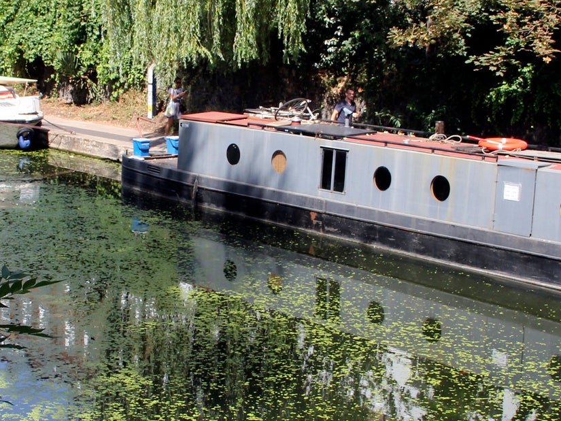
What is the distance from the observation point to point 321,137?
556 inches

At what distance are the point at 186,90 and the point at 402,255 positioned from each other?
30.4ft

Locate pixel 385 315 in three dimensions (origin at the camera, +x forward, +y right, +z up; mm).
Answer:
(10374, 1057, -1062)

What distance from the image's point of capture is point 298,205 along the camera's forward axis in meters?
14.1

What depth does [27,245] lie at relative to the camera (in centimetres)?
1199

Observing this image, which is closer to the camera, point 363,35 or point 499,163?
point 499,163

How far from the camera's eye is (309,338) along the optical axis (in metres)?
9.39

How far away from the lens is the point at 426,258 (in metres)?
12.7

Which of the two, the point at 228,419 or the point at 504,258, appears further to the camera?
the point at 504,258

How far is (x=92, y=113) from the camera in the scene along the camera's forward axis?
2352 centimetres

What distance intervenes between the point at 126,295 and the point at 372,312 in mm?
2527

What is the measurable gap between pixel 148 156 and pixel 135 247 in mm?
4658

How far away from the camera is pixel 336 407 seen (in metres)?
7.72

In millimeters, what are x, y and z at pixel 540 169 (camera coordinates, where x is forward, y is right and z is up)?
(11651, 2936, 471)

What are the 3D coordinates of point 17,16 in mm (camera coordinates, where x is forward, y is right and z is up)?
(25488, -6683, 4919)

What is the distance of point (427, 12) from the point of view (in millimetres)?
16270

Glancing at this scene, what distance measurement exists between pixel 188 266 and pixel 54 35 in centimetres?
1387

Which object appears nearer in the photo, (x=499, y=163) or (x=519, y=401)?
(x=519, y=401)

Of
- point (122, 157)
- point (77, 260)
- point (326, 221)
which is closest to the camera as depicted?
point (77, 260)

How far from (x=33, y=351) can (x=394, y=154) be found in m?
6.02

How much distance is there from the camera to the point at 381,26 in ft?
59.1

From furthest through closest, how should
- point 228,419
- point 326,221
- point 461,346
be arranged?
point 326,221, point 461,346, point 228,419

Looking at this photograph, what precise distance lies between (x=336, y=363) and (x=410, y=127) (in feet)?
31.6
